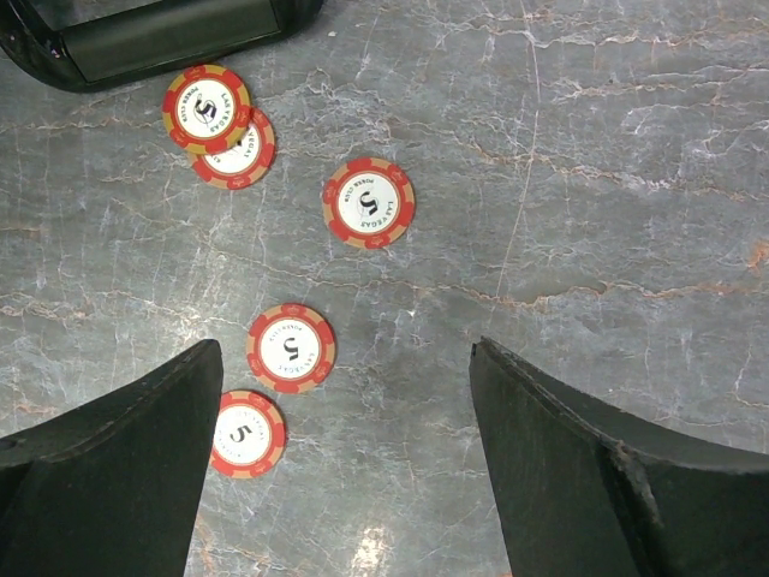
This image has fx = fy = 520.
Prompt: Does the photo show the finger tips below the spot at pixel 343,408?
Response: No.

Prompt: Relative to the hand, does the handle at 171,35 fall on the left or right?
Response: Left.

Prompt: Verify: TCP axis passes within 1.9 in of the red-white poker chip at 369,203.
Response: Yes.

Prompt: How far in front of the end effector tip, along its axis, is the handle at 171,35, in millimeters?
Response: 137 mm.

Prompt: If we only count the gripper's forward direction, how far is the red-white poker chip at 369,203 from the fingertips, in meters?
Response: 0.091 m.

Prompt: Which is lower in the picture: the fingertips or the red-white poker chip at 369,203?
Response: The fingertips.

